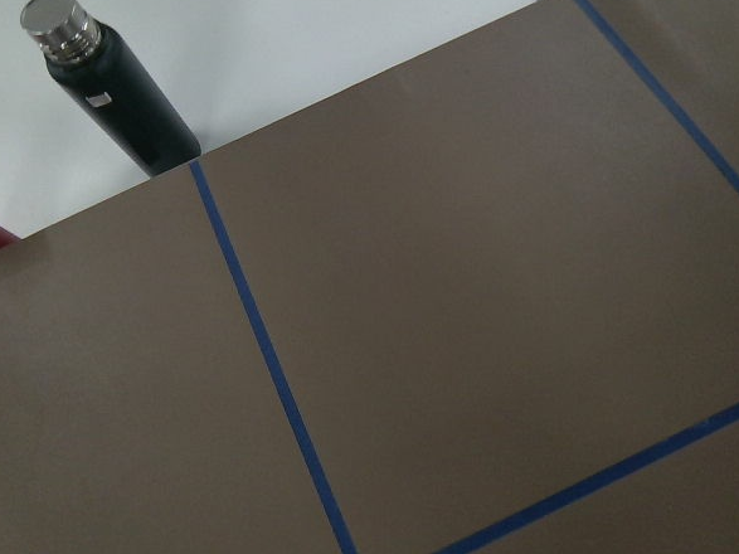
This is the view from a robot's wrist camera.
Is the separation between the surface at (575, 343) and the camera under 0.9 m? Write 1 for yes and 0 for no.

1

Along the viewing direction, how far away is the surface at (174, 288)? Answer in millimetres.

Roughly 499 mm

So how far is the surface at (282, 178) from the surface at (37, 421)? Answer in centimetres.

Roughly 28.5 cm

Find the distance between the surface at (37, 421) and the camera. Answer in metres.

Roughly 0.473 m

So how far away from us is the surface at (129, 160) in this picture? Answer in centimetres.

Roughly 65.2 cm

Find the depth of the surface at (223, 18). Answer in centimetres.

Roughly 73.9 cm

